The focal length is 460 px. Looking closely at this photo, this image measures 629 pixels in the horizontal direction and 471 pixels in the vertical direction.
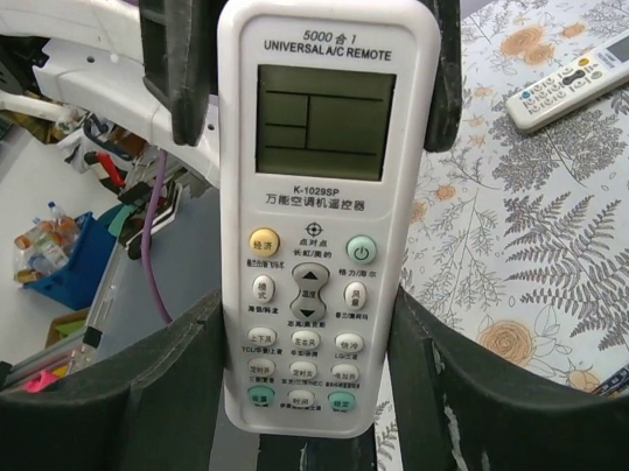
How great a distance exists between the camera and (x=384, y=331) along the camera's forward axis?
5.11 inches

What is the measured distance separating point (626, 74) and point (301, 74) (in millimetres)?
397

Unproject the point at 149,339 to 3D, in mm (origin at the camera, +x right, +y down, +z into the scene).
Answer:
(-36, 23, 99)

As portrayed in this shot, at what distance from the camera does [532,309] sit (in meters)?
0.337

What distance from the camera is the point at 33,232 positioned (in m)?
2.227

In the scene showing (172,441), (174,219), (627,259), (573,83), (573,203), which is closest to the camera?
(172,441)

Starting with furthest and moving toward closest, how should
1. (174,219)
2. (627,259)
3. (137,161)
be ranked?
(137,161), (174,219), (627,259)

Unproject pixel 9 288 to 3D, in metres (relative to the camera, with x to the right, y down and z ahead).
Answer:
(-1.474, 0.257, 2.190)

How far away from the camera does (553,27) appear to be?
1.626 feet

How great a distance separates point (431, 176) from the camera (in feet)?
1.583

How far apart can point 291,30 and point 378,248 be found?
0.185 feet

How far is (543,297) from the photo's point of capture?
0.337m

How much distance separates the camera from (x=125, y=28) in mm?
307

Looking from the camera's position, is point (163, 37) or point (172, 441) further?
point (163, 37)

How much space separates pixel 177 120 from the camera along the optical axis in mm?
102

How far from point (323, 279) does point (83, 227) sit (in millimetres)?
2468

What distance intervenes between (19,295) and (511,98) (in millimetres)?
2447

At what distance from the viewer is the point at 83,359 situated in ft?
2.433

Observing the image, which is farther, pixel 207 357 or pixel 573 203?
pixel 573 203

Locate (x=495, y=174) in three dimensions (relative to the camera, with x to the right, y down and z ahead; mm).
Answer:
(170, -58, 431)

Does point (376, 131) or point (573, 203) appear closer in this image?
point (376, 131)

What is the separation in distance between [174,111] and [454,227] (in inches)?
14.25

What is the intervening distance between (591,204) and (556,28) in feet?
0.814
